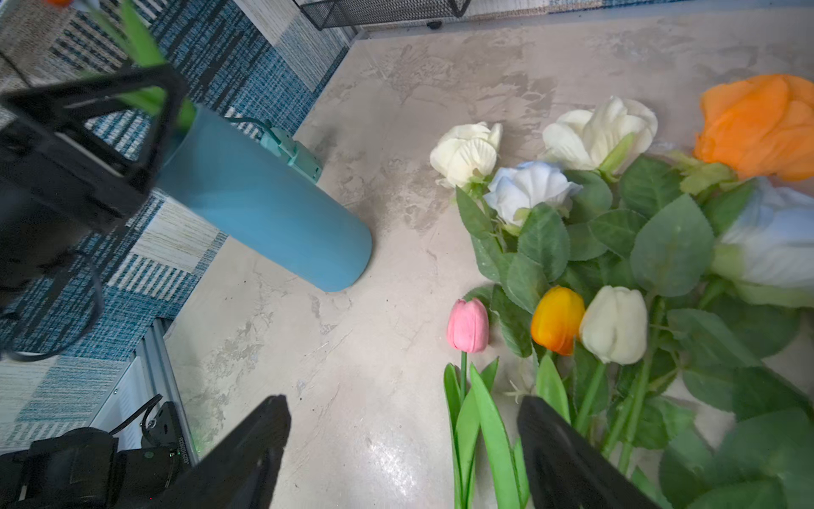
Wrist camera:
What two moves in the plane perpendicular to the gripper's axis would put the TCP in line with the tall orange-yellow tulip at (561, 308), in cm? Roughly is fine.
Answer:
right: 11 / down: 4
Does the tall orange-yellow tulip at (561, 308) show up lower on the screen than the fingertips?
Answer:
no
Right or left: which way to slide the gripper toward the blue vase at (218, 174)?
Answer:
left
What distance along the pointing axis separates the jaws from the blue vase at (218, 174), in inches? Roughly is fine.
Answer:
6
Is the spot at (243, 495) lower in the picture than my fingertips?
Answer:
yes
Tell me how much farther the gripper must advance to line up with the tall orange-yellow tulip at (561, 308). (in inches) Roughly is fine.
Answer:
4
